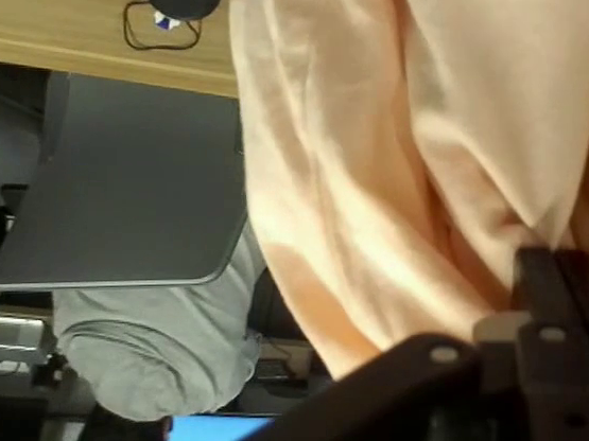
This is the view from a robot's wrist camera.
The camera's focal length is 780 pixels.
In the actual world, the peach cloth @ [506, 0] is how far from the surface at [74, 81], in feet? Number only.
Answer:
5.5
Give the 3D distance separating the surface at [17, 19] and the surface at [483, 29]. (Unit: feet) Number only.
Answer:
3.7
Judging from the image, how far is the surface at [94, 161] from the surface at [44, 216], in feet? Number only.
Answer:
0.5
Say whether the peach cloth @ [506, 0] sits closer to the lens than the surface at [230, 360] does.
Answer:
Yes
